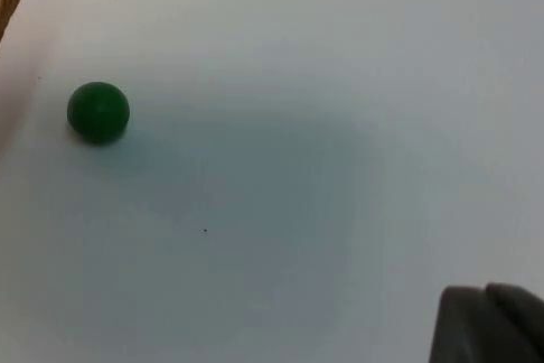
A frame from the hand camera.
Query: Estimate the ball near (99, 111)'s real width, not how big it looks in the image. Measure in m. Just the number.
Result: 0.043
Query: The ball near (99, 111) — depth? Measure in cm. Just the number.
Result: 47.9
